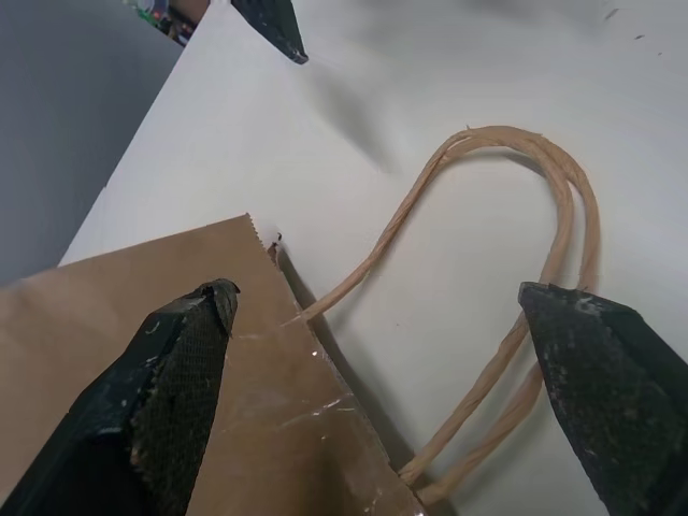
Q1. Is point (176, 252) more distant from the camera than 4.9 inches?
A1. yes

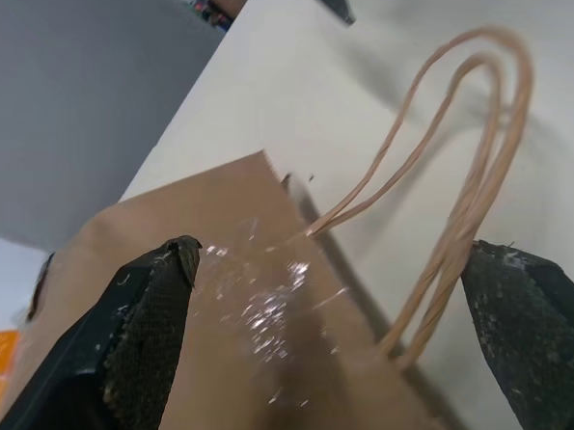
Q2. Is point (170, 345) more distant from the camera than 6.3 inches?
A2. no

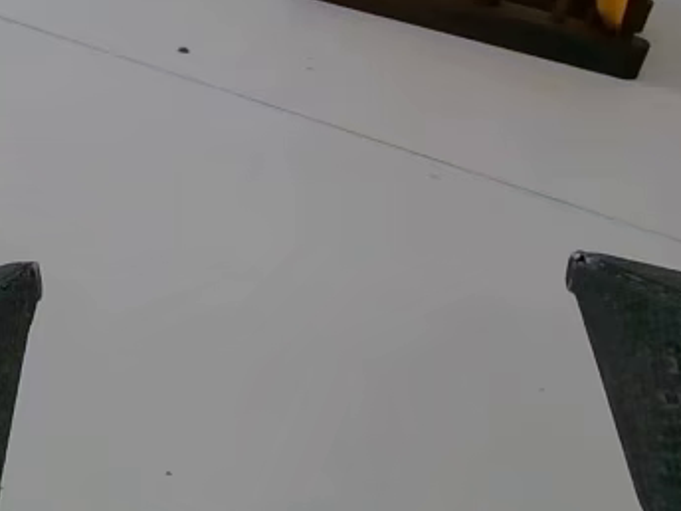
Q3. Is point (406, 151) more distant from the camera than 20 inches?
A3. no

